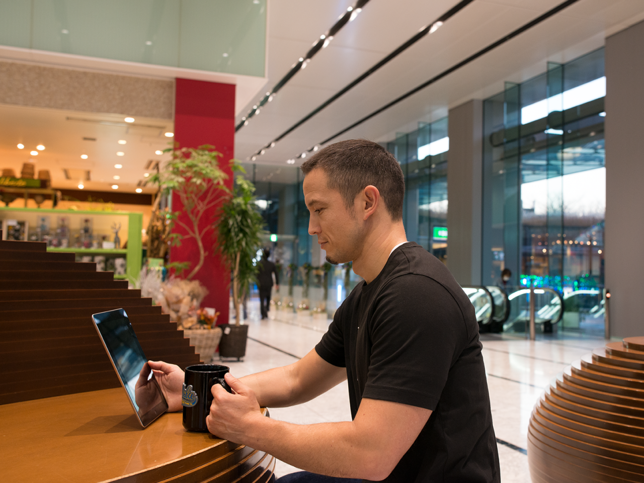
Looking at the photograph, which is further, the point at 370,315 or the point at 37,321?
the point at 37,321

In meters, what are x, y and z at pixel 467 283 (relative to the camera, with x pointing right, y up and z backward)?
(3.05, -0.87, -11.18)

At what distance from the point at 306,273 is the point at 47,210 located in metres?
7.78

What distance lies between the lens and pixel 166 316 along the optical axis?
1.65m

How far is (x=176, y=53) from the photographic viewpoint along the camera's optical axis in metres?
6.23

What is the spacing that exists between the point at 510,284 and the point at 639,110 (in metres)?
4.32

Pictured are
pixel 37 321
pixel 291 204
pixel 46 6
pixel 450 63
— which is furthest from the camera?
pixel 291 204

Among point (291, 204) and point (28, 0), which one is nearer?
point (28, 0)

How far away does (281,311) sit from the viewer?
14.6 metres

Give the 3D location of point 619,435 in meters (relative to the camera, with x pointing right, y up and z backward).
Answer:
(0.97, -0.63, -1.73)

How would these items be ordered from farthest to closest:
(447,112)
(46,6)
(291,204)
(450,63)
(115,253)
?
(291,204) > (447,112) > (450,63) > (115,253) > (46,6)

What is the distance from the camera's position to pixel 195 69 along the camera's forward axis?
6.33 metres

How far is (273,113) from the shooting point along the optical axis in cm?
1212

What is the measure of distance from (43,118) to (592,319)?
874 centimetres

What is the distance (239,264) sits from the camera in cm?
647

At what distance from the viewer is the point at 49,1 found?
574 centimetres

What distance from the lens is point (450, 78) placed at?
9.91 metres

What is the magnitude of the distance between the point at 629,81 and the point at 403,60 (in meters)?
3.41

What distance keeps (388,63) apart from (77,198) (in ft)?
27.0

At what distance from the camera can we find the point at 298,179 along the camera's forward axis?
1966 cm

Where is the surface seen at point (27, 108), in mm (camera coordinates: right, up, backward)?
(-3453, 1556, -6254)

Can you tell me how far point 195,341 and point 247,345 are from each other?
83.2 inches

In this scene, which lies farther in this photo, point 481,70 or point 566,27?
point 481,70
